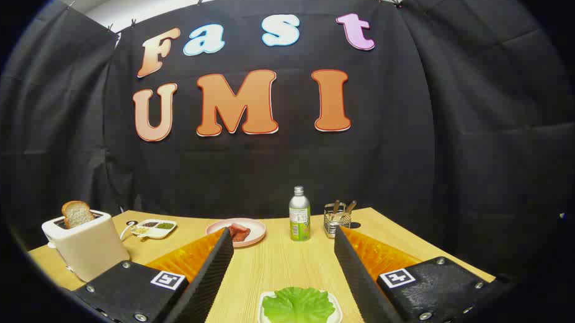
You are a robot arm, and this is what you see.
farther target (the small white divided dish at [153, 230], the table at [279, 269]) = The small white divided dish
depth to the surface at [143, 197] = 37.0 inches
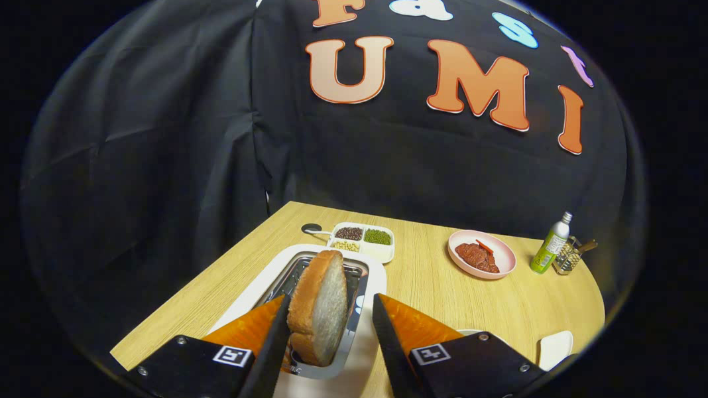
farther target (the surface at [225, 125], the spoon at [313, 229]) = The surface at [225, 125]
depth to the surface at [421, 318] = 3.9 inches
